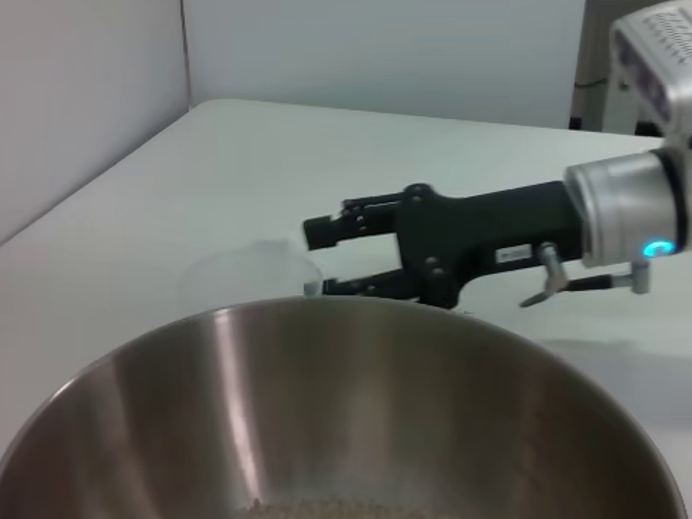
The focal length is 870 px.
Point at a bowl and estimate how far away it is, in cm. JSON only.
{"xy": [277, 402], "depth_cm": 39.0}
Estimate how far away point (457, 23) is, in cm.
83.4
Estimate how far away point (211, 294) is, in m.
0.56
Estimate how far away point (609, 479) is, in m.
0.31
